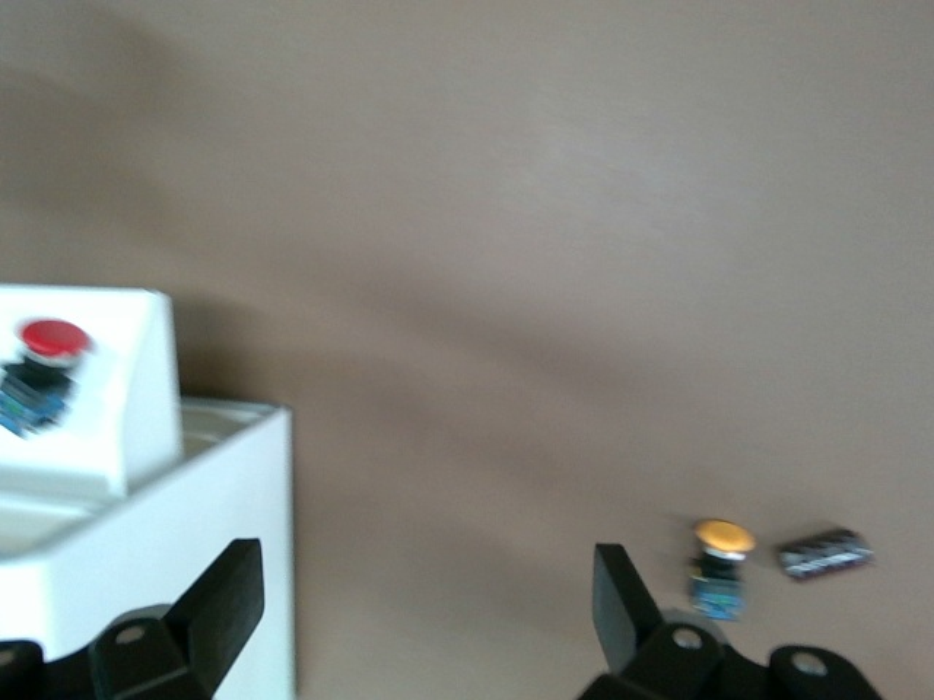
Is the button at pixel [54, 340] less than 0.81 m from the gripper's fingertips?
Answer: yep
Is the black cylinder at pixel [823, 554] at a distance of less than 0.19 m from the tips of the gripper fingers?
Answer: nope
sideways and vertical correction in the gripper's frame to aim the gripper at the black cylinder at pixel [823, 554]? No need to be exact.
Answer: 0.31 m to the right, then 0.14 m down
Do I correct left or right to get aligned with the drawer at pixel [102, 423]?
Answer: left
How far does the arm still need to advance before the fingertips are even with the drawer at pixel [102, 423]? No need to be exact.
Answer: approximately 0.22 m
